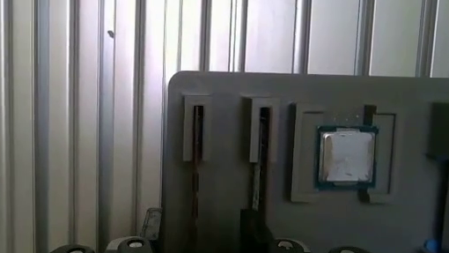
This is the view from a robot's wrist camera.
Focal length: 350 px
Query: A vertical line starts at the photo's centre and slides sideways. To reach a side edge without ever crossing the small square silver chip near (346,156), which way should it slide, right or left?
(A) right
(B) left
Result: (B) left
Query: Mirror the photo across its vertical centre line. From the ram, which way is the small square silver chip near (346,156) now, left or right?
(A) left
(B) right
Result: (A) left
